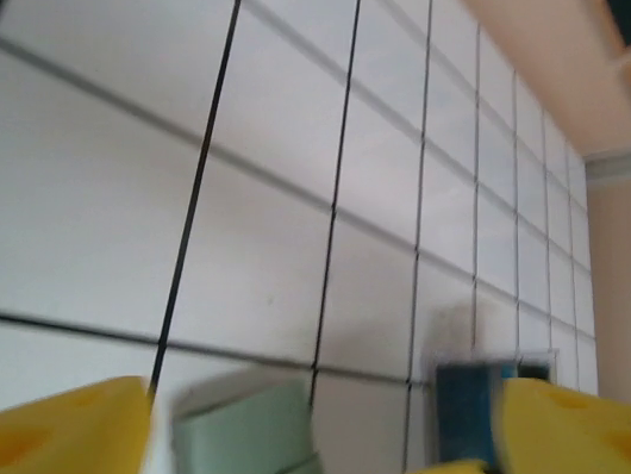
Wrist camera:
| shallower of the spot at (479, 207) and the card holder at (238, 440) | the card holder at (238, 440) |
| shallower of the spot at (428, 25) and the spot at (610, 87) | the spot at (428, 25) |
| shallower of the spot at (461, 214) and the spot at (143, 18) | the spot at (143, 18) |
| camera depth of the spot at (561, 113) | 27 in |
